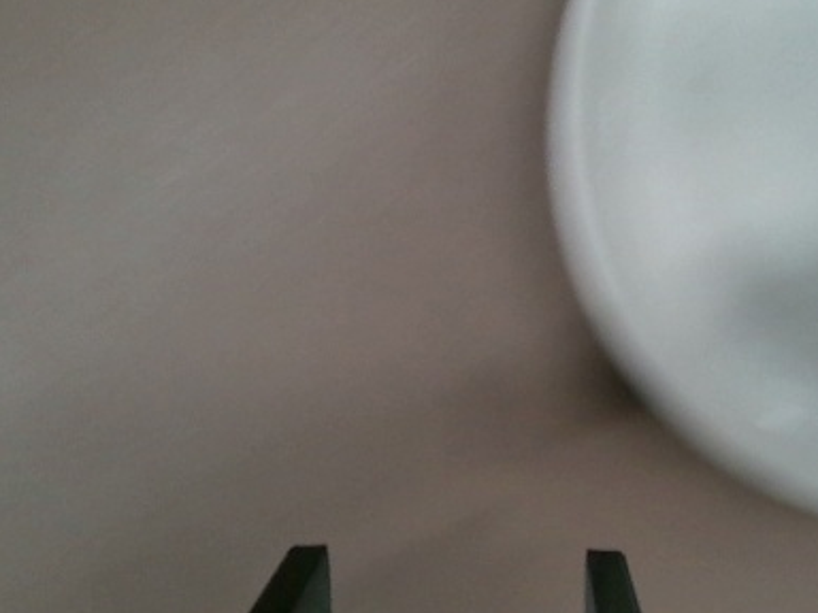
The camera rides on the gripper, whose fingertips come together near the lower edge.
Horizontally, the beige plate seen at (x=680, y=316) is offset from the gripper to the right.
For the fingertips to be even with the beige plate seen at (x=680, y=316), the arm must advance 2.0 inches.
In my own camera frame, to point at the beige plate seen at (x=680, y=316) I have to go up.
